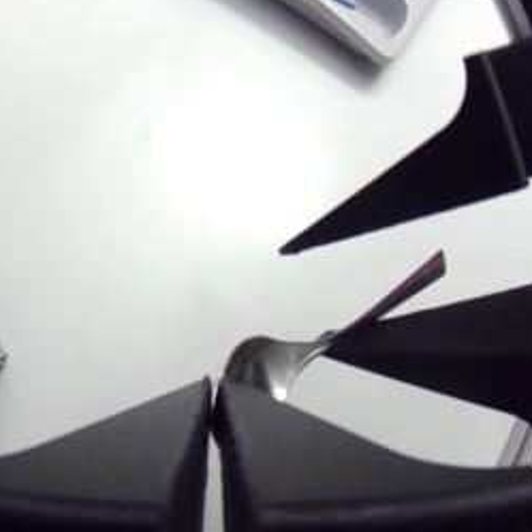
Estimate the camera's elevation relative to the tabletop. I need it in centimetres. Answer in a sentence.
The camera is at 27.4 cm.

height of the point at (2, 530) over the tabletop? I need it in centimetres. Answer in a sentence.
It's 22.8 cm up.

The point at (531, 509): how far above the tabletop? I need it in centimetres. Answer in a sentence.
Its height is 23.8 cm.

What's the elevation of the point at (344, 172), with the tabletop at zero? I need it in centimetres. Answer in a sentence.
It's 0.0 cm up.

